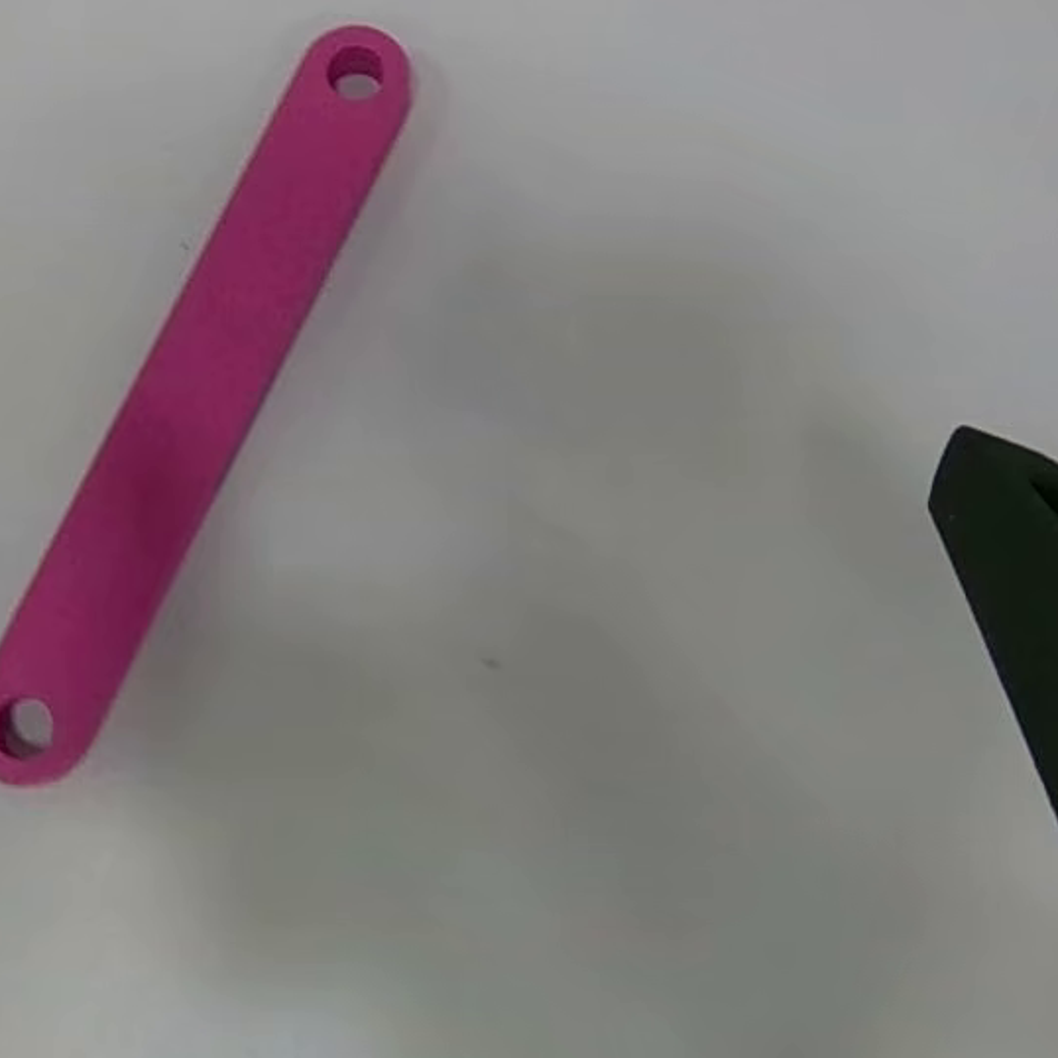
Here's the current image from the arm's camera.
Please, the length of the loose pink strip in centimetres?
Estimated 13 centimeters.

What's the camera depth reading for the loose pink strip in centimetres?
19 centimeters, roughly.

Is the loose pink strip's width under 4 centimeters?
yes

